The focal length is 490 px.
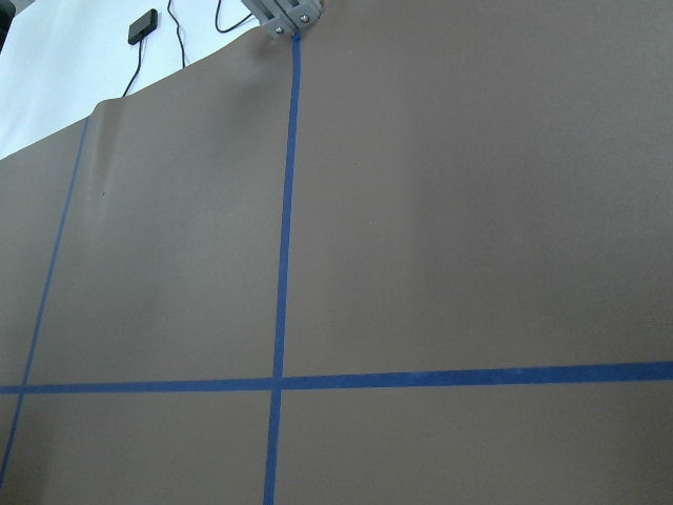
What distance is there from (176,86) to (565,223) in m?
0.52

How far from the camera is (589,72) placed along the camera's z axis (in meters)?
0.37

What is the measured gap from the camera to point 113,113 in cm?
68.6

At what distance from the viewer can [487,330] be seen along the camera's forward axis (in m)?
0.34

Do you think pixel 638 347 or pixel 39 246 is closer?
pixel 638 347

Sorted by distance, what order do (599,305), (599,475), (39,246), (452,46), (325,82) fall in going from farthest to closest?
(39,246) > (325,82) > (452,46) > (599,305) > (599,475)

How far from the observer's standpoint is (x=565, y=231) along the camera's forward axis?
336mm

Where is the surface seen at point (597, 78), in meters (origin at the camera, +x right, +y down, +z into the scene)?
(0.196, -0.130, 0.364)

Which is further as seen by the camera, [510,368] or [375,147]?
[375,147]

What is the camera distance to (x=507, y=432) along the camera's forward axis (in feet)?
1.01

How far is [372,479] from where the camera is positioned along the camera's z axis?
339 mm

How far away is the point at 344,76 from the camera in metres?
0.50

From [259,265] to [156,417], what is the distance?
17.2cm

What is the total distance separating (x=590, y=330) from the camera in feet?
1.01

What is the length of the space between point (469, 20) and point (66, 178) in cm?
58.3

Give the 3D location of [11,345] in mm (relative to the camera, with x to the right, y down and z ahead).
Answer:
(-416, 121, 617)

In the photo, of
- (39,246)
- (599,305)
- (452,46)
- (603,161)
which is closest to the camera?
(599,305)

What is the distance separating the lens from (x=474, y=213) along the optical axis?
1.226 ft

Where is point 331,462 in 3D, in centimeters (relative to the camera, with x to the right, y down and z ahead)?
(-0.4, 15.6, 35.8)

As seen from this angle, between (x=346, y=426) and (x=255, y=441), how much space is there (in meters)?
0.08

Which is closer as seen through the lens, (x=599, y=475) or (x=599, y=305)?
(x=599, y=475)

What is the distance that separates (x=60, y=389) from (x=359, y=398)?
0.37m

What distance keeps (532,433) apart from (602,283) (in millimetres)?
106
